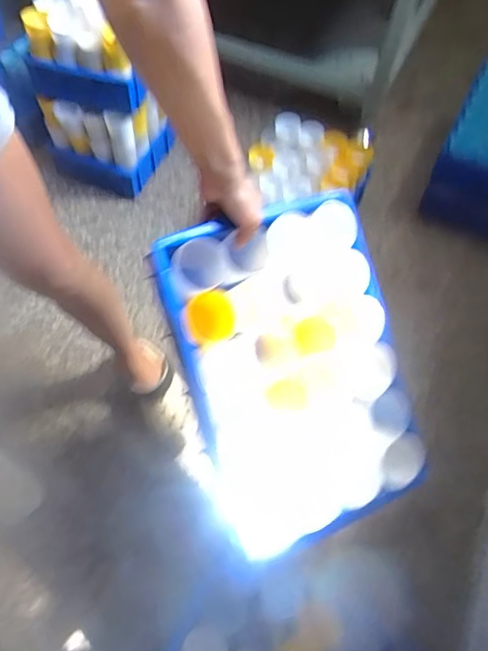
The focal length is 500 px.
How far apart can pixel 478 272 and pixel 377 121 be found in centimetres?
49.1

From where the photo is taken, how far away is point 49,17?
0.920m

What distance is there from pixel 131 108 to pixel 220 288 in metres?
0.641

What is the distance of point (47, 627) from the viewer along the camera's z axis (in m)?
0.826

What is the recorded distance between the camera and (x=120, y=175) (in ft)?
3.912

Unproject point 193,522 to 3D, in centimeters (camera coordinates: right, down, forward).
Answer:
(-9.2, 34.3, 90.2)

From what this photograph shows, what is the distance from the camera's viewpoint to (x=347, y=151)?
114.4cm

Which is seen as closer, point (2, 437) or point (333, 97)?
point (2, 437)

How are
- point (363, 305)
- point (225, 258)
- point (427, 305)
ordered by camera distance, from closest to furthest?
point (225, 258)
point (363, 305)
point (427, 305)

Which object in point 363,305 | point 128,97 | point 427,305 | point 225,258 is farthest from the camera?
point 427,305

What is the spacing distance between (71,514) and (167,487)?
0.185 meters

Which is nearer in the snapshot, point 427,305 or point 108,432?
point 108,432

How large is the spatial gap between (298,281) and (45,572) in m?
0.671

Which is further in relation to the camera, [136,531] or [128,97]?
[128,97]

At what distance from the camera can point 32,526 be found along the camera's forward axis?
2.972ft

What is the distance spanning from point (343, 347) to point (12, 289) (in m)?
0.822

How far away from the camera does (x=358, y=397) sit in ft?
2.123

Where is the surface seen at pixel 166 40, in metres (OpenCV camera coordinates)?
(-0.062, -0.230, 0.383)

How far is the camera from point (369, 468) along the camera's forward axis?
2.133 feet

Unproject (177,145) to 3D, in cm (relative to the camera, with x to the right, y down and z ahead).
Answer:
(-18.2, -49.1, 131.0)

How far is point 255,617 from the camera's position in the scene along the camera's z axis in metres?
0.804

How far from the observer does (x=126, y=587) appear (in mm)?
872

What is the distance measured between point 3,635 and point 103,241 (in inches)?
31.61
